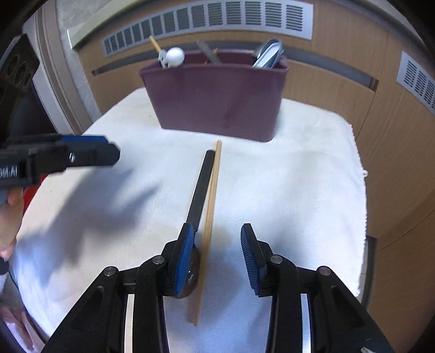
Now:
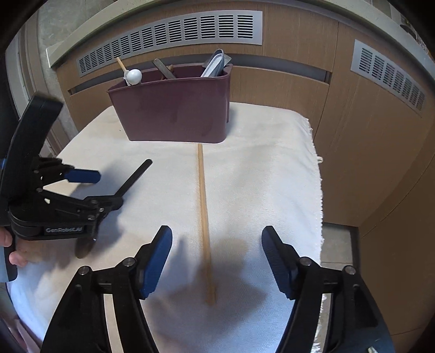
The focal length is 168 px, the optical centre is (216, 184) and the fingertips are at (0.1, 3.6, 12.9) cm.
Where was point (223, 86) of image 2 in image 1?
[281, 80]
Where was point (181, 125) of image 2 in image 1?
[225, 117]
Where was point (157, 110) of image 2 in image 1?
[199, 98]
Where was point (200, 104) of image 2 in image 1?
[252, 96]
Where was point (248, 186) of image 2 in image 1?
[301, 199]
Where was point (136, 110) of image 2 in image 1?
[173, 95]
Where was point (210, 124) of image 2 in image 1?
[259, 120]
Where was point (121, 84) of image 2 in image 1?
[155, 66]
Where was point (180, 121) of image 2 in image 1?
[225, 113]
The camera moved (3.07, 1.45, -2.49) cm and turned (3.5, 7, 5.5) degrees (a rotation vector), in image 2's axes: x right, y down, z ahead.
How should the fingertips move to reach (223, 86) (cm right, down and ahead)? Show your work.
In image 1: (281, 80)
Lens distortion: too large to triangulate
Depth by eye ≈ 17.6 cm
Right of the camera ≈ 0.8 cm
Down from the camera ≈ -11.7 cm
From the fingertips = (right, down, depth) − fingertips = (0.8, -11.7, 17.6) − (0.1, 3.6, 12.9) = (0.7, -15.3, 4.7) cm
Between the fingers? no
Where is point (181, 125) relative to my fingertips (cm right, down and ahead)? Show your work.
In image 1: (225, 117)
Lens distortion: too large to triangulate
Depth by eye ≈ 22.6 cm
Right of the camera ≈ -5.0 cm
Down from the camera ≈ -8.4 cm
From the fingertips = (right, down, depth) − fingertips = (-5.0, -8.4, 22.6) − (0.1, 3.6, 12.9) = (-5.1, -12.0, 9.7) cm
Between the fingers? no
